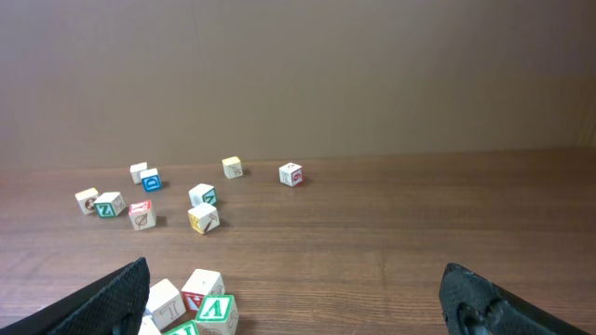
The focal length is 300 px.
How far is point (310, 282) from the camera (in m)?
0.332
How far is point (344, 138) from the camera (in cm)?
61.4
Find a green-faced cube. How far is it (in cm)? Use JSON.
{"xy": [216, 320], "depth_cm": 26.4}
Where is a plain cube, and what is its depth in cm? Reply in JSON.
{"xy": [203, 217], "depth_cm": 42.1}
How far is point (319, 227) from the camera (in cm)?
41.8
